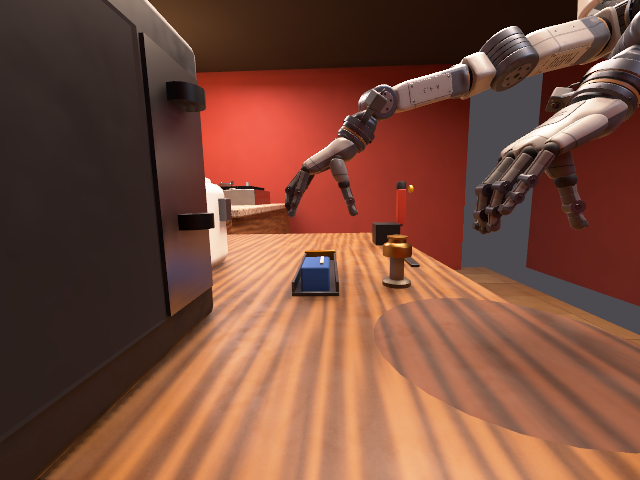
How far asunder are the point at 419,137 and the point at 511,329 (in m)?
3.85

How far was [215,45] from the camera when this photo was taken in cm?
308.8

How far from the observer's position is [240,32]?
285.8 centimetres

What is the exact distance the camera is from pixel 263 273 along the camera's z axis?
67.0cm

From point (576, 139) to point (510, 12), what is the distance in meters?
3.44

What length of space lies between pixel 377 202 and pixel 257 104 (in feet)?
6.86

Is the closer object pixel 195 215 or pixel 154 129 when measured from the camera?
pixel 154 129

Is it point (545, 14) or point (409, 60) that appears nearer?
point (545, 14)

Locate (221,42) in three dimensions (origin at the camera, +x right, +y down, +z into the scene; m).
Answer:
(-1.063, -2.132, 3.032)

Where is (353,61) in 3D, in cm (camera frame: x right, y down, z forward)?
(41.8, -222.6, 350.2)

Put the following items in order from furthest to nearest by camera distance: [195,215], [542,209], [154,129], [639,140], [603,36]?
1. [542,209]
2. [639,140]
3. [603,36]
4. [195,215]
5. [154,129]

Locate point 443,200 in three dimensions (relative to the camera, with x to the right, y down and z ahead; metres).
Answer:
(1.697, -0.543, 3.860)

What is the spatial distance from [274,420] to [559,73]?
192.52 inches

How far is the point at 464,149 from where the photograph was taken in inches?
147.85

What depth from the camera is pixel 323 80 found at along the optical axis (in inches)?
145.35

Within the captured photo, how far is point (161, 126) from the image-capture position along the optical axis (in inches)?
11.41

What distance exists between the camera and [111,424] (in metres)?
0.22

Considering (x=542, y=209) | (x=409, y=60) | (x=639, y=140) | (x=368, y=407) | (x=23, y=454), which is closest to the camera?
(x=23, y=454)

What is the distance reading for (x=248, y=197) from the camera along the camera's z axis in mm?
2737

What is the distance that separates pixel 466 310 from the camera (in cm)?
43.0

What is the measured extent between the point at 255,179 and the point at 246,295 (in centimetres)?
359.9

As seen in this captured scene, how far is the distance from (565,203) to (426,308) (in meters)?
0.23

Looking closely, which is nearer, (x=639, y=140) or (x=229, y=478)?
(x=229, y=478)
